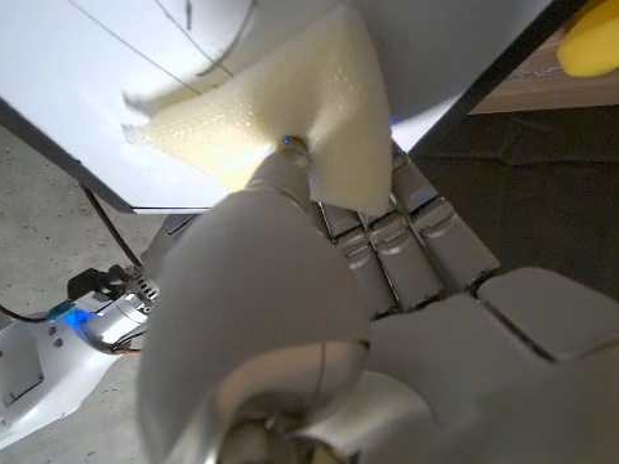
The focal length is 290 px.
### Find the distance between pixel column 599, row 226 and the camera. I need it in cm. Format: JSON
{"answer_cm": 44.1}

### camera to pixel column 599, row 126 distance pls
I need it in cm. Format: JSON
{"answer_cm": 43.8}

### Any idea how far pixel column 599, row 226 is from pixel column 599, row 126 (cm)? Format: JSON
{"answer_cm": 15.5}

### For pixel column 515, row 205 and pixel column 0, row 248, which is farther from the camera? Format: JSON
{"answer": "pixel column 0, row 248"}

